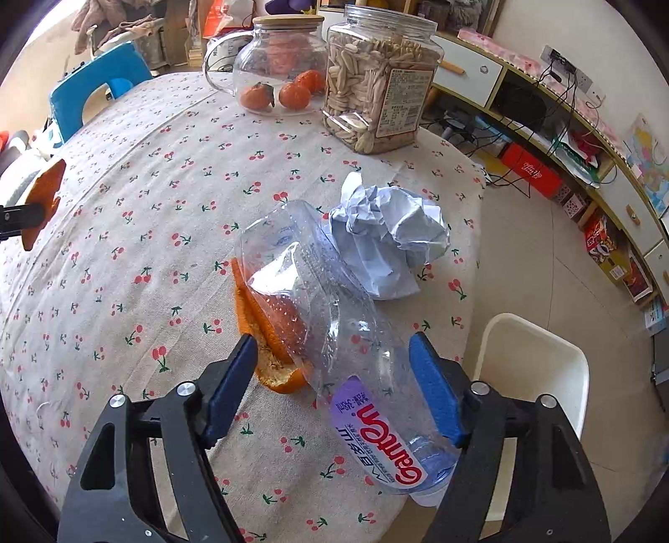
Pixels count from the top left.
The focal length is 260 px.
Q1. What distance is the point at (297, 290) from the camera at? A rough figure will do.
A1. roughly 11 cm

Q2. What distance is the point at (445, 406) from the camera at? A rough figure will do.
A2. roughly 7 cm

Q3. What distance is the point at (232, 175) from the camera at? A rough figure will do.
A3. roughly 21 cm

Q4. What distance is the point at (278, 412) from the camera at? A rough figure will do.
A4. roughly 13 cm

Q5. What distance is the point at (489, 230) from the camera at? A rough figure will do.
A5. roughly 65 cm

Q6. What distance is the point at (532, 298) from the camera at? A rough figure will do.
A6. roughly 56 cm

